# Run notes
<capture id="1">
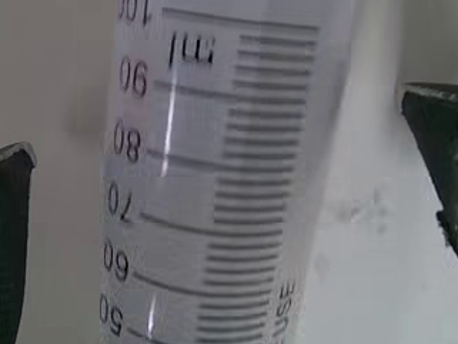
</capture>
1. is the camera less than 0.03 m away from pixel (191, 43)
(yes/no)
no
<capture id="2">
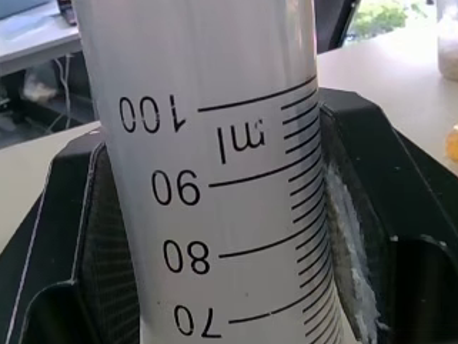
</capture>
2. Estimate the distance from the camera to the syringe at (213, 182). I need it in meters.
about 0.074 m
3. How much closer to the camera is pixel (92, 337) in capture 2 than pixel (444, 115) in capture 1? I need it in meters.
0.022 m
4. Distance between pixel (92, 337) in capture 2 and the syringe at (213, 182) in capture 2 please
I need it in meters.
about 0.024 m
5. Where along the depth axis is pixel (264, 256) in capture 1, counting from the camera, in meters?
about 0.083 m
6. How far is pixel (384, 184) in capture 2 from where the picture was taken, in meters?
about 0.068 m
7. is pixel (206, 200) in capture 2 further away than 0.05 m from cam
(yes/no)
yes
